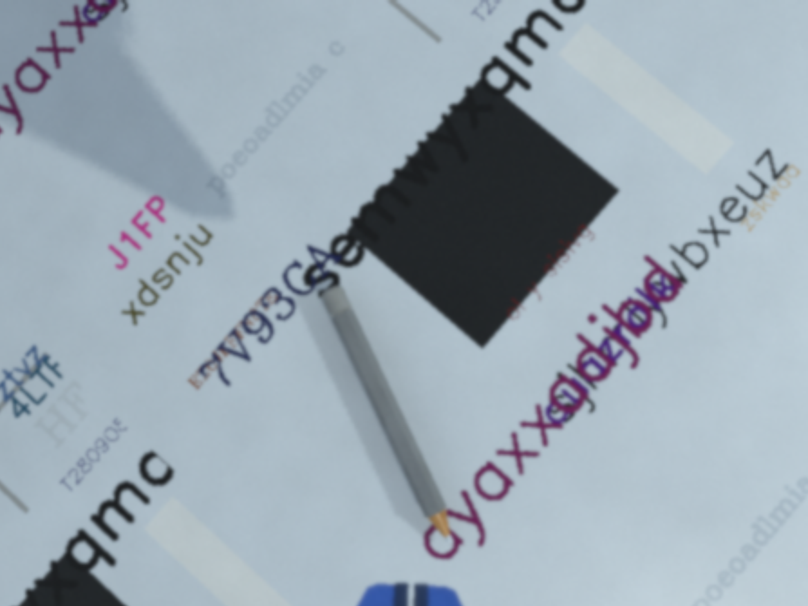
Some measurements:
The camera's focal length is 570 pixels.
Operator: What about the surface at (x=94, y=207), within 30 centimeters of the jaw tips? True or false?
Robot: True.
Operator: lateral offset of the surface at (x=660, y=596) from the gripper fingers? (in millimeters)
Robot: I need to move sideways to line up with the surface at (x=660, y=596), and the move is 82 millimeters to the right.
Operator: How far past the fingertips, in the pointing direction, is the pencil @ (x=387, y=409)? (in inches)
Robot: The approach depth from the fingertips to the pencil @ (x=387, y=409) is about 4.0 inches.
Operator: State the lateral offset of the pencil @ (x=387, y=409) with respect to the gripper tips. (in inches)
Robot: Taken left-right from the claw, the pencil @ (x=387, y=409) is located 0.4 inches to the left.
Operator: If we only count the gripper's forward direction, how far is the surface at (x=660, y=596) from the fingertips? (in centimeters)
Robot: Along the tool axis, the surface at (x=660, y=596) sits beyond the tool tip by 8.7 centimeters.
